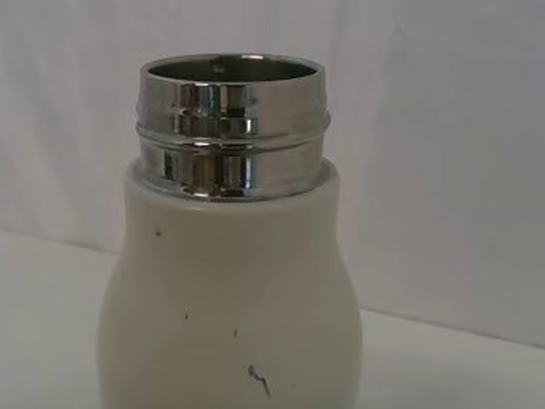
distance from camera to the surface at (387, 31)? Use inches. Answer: about 14.6 inches
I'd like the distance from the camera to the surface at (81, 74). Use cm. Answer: about 45.7 centimetres
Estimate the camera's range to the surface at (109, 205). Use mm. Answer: about 503 millimetres
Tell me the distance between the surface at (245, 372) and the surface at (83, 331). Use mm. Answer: about 329 millimetres
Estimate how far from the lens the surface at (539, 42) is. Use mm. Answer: about 350 millimetres
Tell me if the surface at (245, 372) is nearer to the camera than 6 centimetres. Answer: no
